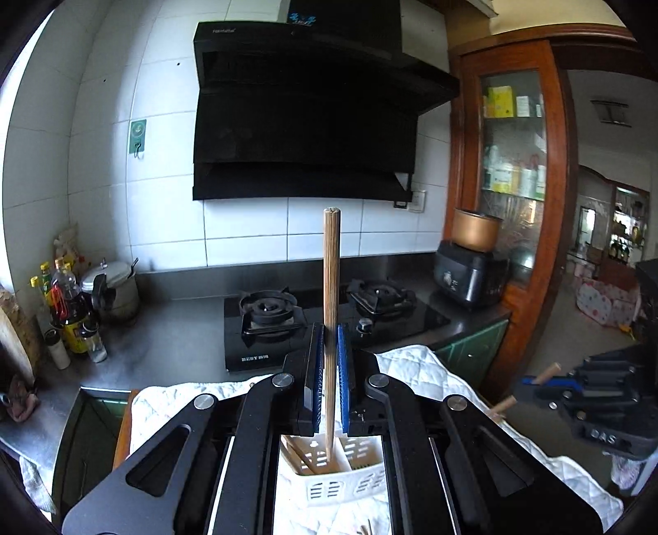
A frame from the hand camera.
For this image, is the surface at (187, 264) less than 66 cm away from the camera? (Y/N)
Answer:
N
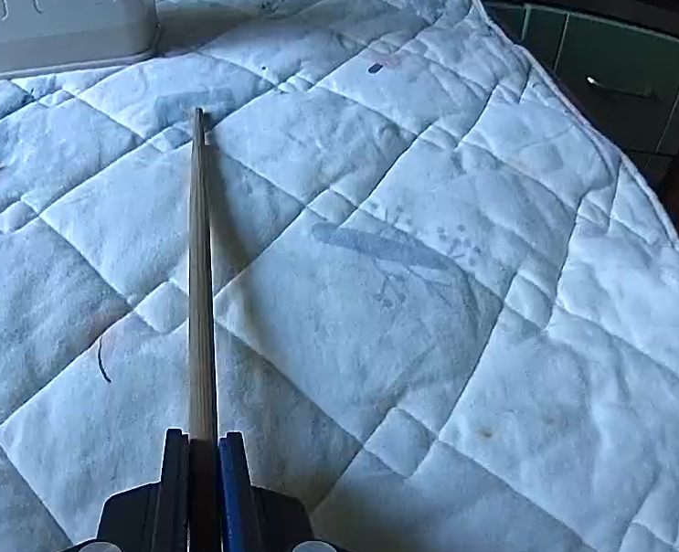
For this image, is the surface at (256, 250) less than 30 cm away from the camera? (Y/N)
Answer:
Y
